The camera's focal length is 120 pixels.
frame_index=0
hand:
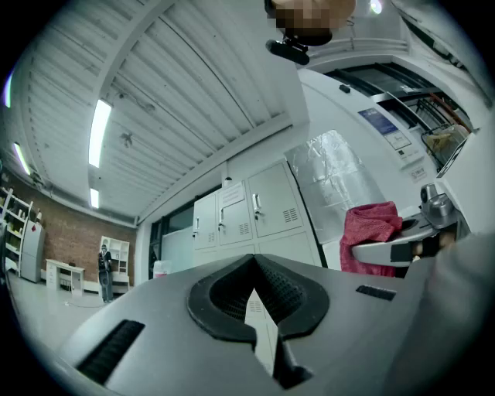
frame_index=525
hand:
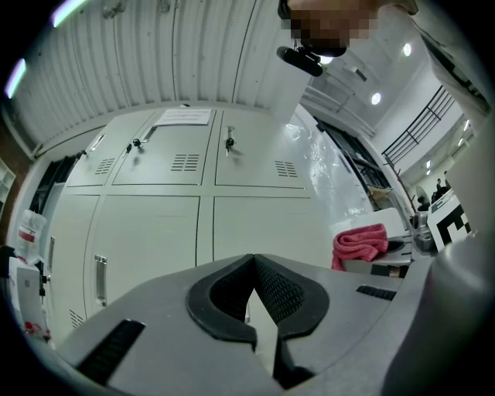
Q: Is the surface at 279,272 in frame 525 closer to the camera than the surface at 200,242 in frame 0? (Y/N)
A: Y
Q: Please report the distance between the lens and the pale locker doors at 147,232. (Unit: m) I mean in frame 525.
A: 0.18 m
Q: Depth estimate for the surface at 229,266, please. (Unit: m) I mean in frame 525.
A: 0.08 m
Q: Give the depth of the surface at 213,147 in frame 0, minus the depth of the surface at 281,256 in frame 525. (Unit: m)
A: 1.50 m
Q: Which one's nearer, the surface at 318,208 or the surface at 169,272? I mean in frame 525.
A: The surface at 169,272
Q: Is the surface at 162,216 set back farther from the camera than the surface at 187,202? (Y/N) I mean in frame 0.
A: Y
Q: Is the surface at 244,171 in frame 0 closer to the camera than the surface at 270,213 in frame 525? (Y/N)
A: N
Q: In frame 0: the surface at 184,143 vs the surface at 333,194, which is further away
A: The surface at 184,143
